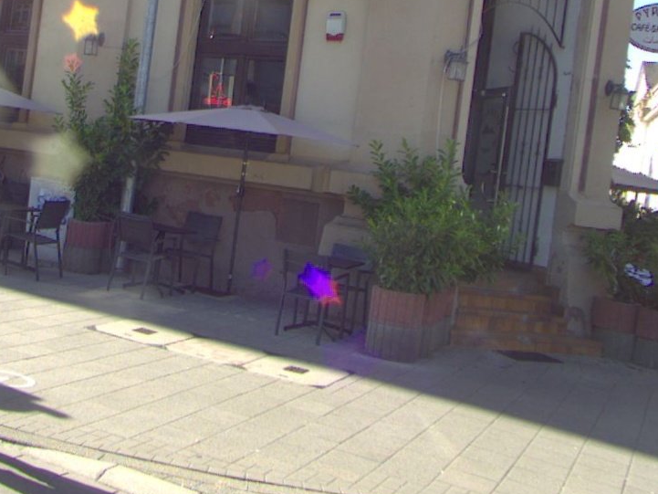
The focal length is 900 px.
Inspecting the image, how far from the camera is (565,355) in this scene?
10.5 m

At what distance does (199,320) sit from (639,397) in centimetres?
408

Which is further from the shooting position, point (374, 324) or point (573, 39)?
point (573, 39)

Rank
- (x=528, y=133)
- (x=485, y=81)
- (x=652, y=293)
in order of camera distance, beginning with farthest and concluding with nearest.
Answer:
(x=485, y=81), (x=528, y=133), (x=652, y=293)

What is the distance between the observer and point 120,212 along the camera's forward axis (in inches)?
381

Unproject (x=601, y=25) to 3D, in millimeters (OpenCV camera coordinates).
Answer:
(3081, -2478, 10959)

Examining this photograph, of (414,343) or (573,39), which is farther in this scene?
(573,39)

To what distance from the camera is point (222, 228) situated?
11049 millimetres

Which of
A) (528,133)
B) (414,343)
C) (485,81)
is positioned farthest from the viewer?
(485,81)

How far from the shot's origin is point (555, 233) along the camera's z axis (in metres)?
11.2

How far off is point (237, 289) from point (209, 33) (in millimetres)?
3266

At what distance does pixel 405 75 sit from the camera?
33.1 ft

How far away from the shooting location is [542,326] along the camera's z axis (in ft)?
35.3

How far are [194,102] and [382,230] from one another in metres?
3.56

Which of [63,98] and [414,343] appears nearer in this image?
[414,343]

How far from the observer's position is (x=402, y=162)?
33.3ft

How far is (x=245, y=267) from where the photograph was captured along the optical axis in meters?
11.0

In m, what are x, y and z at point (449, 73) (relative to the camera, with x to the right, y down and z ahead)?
(1.28, -1.82, 10.08)

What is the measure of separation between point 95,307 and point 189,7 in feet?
14.0

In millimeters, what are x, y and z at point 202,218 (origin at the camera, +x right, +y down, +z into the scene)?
(-1578, -331, 11119)

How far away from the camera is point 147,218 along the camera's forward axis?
955 centimetres

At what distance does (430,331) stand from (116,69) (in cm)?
544

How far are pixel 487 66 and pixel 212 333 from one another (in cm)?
597
